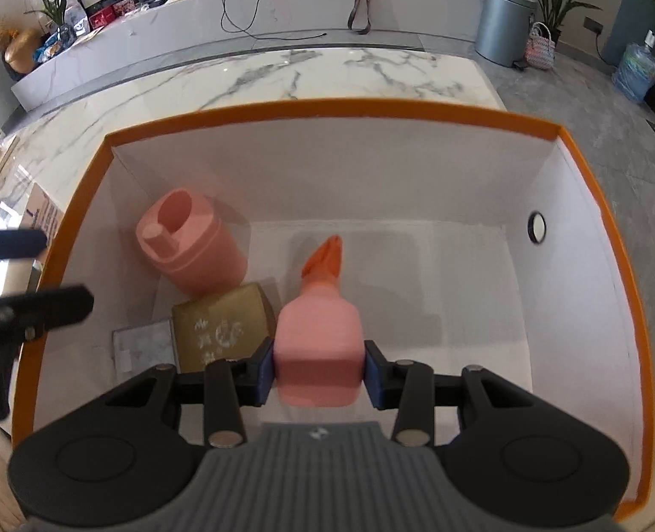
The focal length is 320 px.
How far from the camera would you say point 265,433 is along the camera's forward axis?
5.4 centimetres

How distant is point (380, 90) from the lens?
34.1 centimetres

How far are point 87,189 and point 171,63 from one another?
5.323 ft

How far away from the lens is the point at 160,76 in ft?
1.363

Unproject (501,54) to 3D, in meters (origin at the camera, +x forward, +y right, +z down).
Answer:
(1.075, 0.813, -0.982)

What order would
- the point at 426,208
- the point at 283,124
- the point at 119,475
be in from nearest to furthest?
the point at 119,475
the point at 283,124
the point at 426,208

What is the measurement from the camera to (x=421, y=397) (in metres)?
0.075

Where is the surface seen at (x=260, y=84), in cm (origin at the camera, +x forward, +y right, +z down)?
(36.2, -8.6, -23.7)

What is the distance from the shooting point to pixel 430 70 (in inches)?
14.41

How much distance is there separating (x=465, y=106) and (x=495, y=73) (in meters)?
1.385

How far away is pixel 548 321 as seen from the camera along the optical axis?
175 millimetres

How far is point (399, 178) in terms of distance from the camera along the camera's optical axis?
20.2cm

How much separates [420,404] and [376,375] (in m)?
0.032

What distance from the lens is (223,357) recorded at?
163mm

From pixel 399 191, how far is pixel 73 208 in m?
0.210

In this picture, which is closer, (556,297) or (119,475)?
(119,475)

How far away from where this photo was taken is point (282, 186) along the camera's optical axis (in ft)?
0.690

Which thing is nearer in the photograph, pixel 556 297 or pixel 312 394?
pixel 312 394

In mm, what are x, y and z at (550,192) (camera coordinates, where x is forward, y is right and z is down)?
(167, 146, -48)

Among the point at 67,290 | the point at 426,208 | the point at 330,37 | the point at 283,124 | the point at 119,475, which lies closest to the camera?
the point at 119,475

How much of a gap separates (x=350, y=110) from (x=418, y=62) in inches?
12.74

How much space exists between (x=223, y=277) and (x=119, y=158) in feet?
0.363

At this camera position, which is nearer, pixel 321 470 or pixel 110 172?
pixel 321 470
